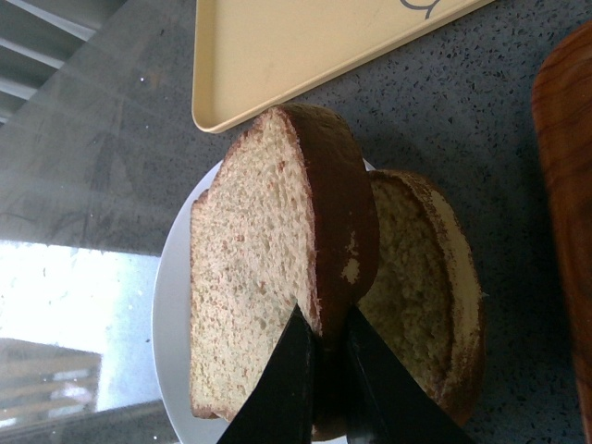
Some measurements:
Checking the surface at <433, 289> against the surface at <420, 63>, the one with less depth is the surface at <433, 289>.
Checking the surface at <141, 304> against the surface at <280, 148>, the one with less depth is the surface at <280, 148>.
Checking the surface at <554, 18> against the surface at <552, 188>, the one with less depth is the surface at <552, 188>.
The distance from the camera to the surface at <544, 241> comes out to 14.9 centimetres.
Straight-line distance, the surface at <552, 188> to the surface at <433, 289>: 6.7 centimetres.
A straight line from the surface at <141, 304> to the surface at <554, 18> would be 35.3 centimetres long.
